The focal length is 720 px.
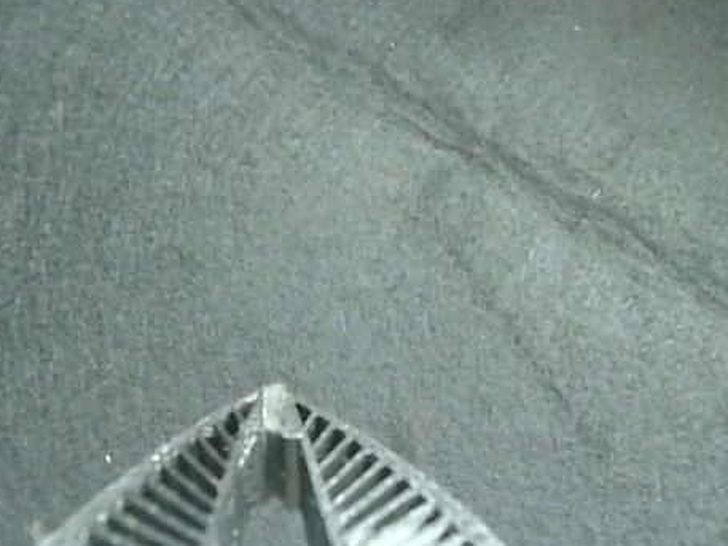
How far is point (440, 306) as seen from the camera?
17.3 cm

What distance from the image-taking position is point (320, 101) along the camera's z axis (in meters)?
0.189

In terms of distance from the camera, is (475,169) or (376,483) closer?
(376,483)

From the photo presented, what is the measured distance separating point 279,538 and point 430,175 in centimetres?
9.5

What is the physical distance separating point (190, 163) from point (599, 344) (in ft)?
0.356

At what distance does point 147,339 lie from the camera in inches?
6.33

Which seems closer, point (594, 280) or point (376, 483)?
point (376, 483)

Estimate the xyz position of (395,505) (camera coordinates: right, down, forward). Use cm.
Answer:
(0.4, 3.2, 9.8)

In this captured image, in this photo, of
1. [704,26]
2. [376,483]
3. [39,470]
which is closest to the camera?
[376,483]

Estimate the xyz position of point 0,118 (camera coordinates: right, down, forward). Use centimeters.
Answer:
(-8.8, -3.7, 17.5)

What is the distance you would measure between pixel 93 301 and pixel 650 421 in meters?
0.131

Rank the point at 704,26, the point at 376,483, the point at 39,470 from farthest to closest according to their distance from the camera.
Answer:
the point at 704,26 → the point at 39,470 → the point at 376,483

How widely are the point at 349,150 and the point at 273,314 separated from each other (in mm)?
48

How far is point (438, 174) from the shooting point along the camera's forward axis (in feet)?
0.610

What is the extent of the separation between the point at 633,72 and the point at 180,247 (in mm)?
133

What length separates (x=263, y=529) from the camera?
0.490 ft

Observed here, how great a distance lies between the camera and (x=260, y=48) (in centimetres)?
19.2

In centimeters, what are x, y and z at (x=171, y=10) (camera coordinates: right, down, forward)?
(-5.1, -6.9, 19.2)

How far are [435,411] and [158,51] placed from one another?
11.5cm

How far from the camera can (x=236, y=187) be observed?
0.177 meters

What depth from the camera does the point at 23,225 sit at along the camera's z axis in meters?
0.166

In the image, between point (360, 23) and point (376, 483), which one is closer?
point (376, 483)

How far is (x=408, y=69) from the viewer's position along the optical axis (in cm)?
19.6
